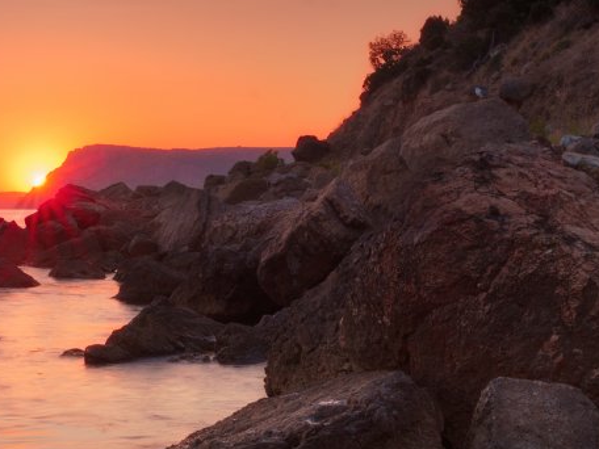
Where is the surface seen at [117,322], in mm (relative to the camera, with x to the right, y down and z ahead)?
(-4524, 2439, 29128)

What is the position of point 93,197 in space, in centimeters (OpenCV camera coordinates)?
(-1285, -173, 7326)

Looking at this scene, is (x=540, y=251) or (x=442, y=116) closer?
(x=540, y=251)

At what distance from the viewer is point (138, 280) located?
32.7 meters

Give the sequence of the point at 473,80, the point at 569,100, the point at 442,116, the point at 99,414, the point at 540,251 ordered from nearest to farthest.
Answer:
1. the point at 540,251
2. the point at 99,414
3. the point at 442,116
4. the point at 569,100
5. the point at 473,80

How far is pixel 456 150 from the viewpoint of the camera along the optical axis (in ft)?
76.2

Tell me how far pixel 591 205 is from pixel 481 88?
4861cm

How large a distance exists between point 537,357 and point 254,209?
20932mm

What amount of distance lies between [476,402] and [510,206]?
7.00 feet

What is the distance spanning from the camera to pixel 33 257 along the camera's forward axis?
49.6 metres

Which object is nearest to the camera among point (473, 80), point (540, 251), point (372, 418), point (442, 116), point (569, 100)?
point (372, 418)

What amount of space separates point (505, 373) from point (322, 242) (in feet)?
31.8

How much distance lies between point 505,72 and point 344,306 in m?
54.7

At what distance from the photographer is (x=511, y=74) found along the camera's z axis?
63.7 metres

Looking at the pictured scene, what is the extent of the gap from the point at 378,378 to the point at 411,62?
6983 cm

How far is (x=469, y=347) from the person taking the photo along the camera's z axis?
1133 centimetres

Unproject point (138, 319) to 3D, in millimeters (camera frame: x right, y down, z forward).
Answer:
(-2933, 1740, 21402)

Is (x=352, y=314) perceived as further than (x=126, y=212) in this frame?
No

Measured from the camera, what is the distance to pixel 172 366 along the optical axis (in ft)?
64.5

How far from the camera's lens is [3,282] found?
38.6m

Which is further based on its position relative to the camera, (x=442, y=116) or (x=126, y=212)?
(x=126, y=212)

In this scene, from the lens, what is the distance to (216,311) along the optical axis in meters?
24.1

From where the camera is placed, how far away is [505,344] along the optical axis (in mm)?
11270
